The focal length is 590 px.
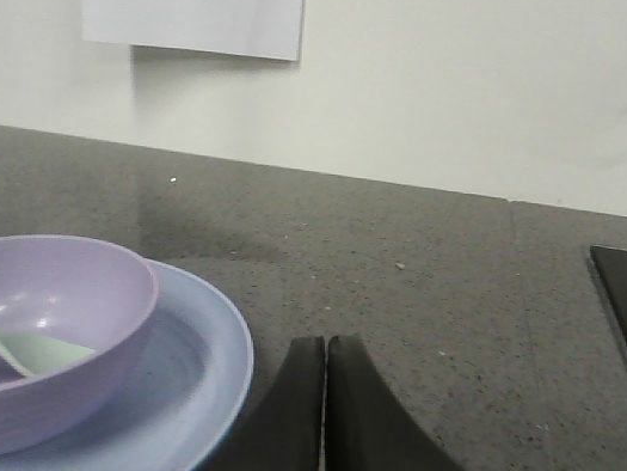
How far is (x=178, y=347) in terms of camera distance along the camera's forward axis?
329mm

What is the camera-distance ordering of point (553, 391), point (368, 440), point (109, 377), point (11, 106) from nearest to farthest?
1. point (368, 440)
2. point (109, 377)
3. point (553, 391)
4. point (11, 106)

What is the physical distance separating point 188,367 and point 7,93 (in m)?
0.559

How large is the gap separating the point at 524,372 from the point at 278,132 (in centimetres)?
40.3

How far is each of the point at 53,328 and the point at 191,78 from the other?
15.59 inches

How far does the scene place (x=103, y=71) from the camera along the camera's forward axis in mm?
681

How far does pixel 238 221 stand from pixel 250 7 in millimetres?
235

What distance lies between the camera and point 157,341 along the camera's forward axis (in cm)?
33.3

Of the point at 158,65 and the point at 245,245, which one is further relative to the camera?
the point at 158,65

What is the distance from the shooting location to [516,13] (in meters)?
0.555

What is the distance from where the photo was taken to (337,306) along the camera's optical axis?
40.1 centimetres

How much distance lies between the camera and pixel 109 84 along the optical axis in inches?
26.97

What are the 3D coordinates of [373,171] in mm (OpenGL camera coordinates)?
(66, 71, -650)

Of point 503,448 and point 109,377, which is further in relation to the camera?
point 503,448

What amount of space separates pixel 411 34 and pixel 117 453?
18.70 inches

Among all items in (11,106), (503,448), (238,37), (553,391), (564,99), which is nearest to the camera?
(503,448)

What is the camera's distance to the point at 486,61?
57.7 cm

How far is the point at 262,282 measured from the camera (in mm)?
426

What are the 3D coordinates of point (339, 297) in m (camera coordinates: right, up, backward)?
(0.018, -0.043, -0.413)

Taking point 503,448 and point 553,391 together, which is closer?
point 503,448

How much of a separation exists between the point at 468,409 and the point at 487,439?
21 mm

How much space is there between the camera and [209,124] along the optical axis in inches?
26.56

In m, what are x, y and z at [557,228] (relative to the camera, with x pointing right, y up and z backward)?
(0.231, 0.006, -0.558)
